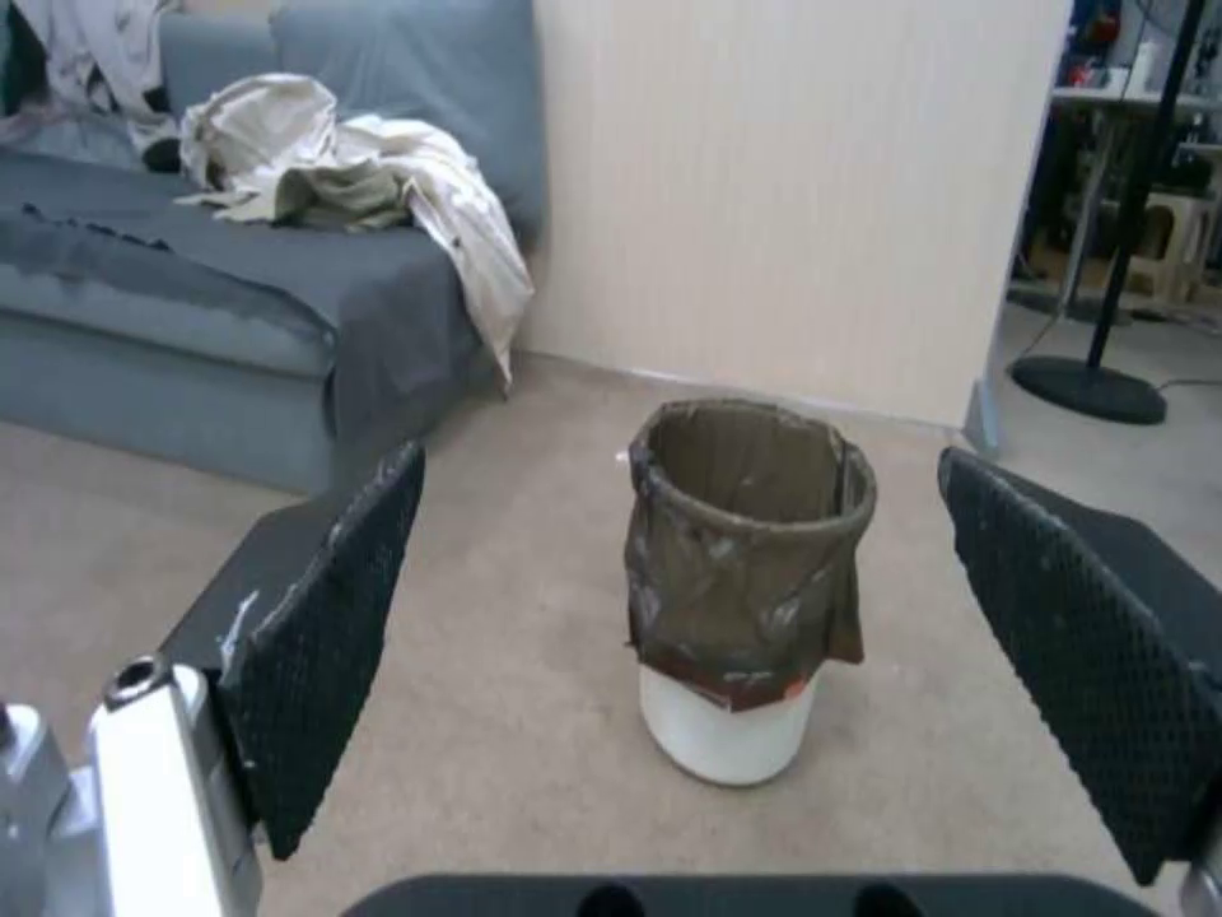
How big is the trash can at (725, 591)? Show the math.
True size: about 22.8 cm
Edges: (629, 586), (857, 598)
Apparent size = sqrt((857 - 629)^2 + (598 - 586)^2) = 228 px
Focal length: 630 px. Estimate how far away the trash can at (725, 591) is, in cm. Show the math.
Distance from the camera = focal length * true size / apparent size = 630 * 22.8 / 228 = 63.0 cm
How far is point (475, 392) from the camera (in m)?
1.420
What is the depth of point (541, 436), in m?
1.275
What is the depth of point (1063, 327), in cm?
254.1
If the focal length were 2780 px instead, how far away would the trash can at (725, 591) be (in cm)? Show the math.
Distance from the camera = focal length * true size / apparent size = 2780 * 22.8 / 228 = 278.0 cm
